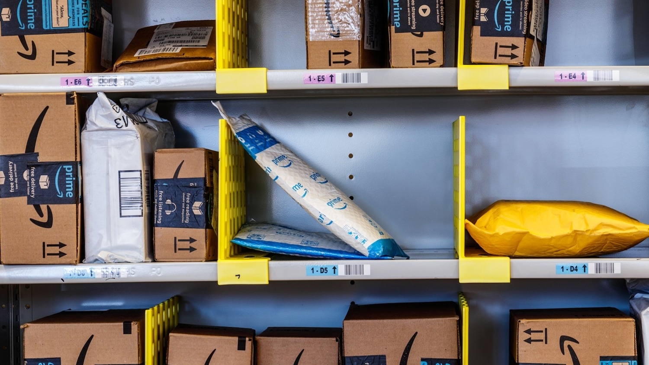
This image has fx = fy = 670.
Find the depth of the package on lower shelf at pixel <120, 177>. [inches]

About 39.2 inches

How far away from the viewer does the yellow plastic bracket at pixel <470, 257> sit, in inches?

About 38.8 inches

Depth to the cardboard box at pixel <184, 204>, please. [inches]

About 39.1 inches

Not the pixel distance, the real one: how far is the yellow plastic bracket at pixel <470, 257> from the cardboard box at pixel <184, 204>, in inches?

About 16.9 inches

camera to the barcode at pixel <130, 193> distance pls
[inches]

About 39.2 inches

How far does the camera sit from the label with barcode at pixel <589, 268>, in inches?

About 37.7 inches

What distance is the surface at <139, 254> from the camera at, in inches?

About 39.2 inches

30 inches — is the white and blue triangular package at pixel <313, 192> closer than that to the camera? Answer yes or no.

No

